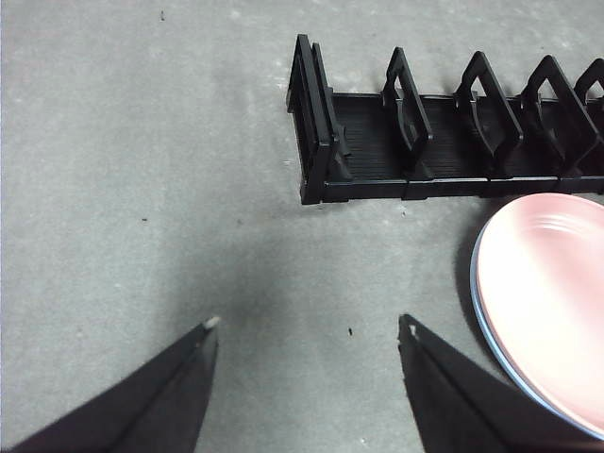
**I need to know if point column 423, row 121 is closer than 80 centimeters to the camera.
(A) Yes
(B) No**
A

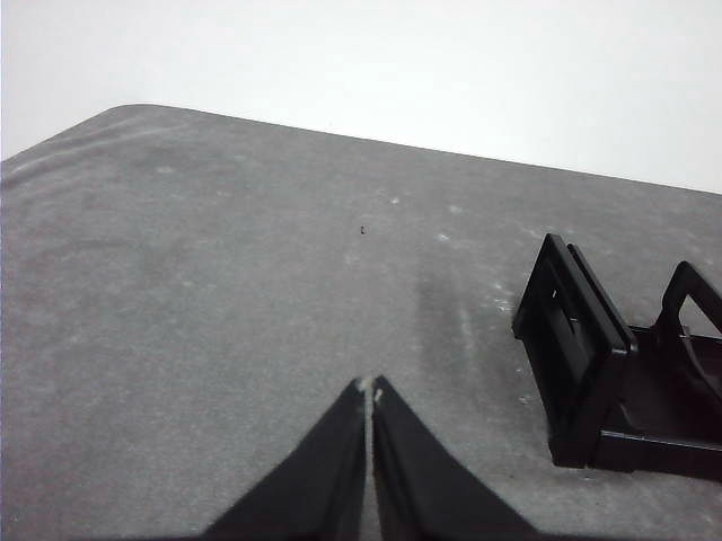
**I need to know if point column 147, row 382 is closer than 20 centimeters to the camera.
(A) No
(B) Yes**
A

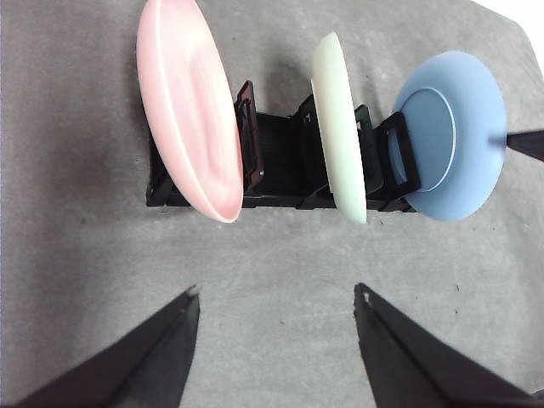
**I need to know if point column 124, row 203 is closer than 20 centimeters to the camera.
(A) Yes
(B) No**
B

